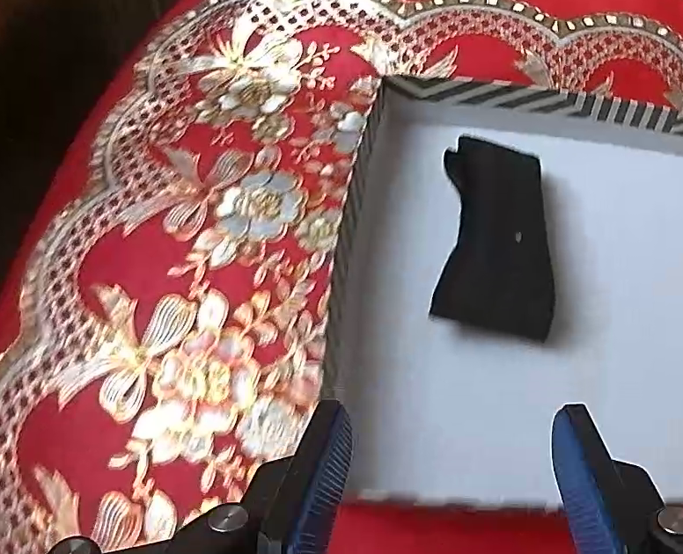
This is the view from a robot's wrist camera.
Tell me how far into the scene pixel <651, 165> sits, measured from the camera.
[a] 9.5 cm
[b] 29.5 cm
[c] 16.7 cm
[d] 52.1 cm
b
Estimate the camera's range to pixel <252, 53>.
[a] 80.7 cm
[b] 54.6 cm
[c] 119.3 cm
[d] 36.9 cm
d
What's the depth of pixel <62, 272> in this frame?
[a] 29.4 cm
[b] 19.6 cm
a
